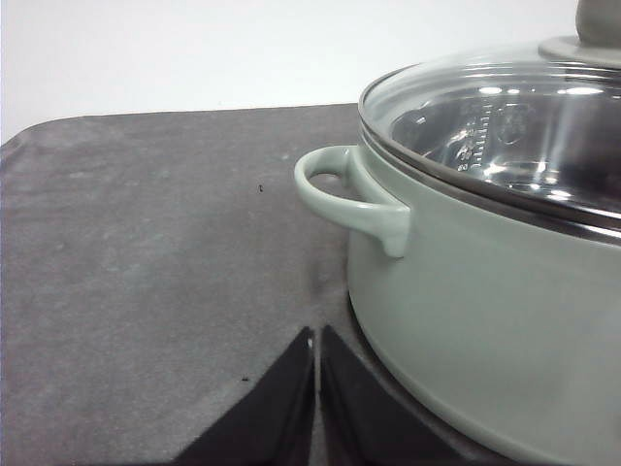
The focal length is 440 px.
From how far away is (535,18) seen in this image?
699 mm

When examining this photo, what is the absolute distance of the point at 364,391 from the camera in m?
0.090

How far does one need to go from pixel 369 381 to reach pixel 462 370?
0.111 metres

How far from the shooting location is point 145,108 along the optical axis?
70.1 cm

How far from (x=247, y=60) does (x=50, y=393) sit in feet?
1.827

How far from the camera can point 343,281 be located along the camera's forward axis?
33.7cm

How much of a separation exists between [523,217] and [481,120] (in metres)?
0.200

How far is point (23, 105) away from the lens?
676 mm

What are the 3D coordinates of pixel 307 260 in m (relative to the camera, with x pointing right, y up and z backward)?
(-0.013, -0.023, -0.363)

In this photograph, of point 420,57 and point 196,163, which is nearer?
point 196,163

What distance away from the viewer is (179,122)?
0.671 meters

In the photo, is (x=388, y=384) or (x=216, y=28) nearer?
(x=388, y=384)

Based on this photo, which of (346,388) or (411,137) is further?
(411,137)

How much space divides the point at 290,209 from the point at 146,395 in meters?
0.226

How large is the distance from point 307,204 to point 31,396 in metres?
0.206

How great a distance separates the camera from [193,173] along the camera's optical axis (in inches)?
20.20

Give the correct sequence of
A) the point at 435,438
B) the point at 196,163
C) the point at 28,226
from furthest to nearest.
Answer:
the point at 196,163, the point at 28,226, the point at 435,438

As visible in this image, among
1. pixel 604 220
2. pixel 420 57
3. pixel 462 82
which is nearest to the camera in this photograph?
pixel 604 220

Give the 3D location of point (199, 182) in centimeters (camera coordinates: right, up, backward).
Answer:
(-13.8, 5.6, -49.2)

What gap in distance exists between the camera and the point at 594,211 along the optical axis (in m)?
0.132

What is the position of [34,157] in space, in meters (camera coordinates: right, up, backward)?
(-0.366, 0.095, -0.561)

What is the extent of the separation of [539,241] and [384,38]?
0.626 m

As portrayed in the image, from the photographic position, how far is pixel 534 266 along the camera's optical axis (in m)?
0.146
